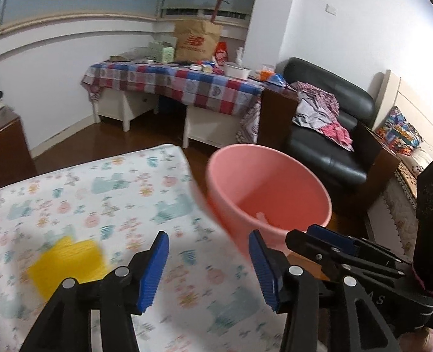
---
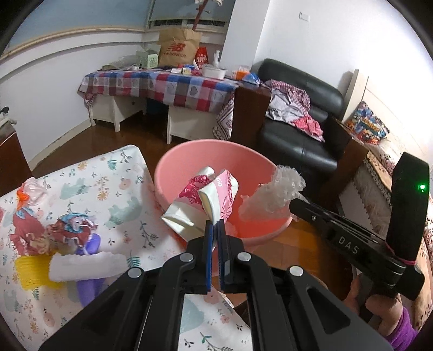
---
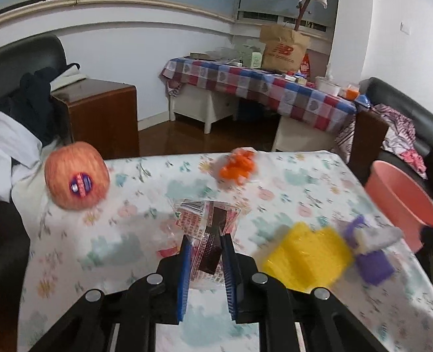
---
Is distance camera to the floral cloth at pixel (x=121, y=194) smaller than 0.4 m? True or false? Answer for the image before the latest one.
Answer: true
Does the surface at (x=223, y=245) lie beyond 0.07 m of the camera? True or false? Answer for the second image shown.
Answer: true
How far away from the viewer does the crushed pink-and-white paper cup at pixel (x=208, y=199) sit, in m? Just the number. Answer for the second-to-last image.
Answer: 0.117
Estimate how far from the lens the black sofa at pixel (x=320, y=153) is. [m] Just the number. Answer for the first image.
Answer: 0.893
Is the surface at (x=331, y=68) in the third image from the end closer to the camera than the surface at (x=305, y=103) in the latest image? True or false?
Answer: false
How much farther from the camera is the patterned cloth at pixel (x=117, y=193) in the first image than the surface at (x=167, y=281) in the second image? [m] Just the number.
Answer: 0.207
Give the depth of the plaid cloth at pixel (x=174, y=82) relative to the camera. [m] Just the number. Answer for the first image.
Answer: 0.986
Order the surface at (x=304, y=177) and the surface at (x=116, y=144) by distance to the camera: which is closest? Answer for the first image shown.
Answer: surface at (x=304, y=177)
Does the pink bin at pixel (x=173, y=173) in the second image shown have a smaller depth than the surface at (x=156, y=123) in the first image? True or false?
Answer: true
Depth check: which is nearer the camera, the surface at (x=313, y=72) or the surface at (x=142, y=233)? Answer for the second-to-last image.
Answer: surface at (x=142, y=233)
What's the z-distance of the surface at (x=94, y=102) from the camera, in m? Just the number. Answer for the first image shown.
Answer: 1.278
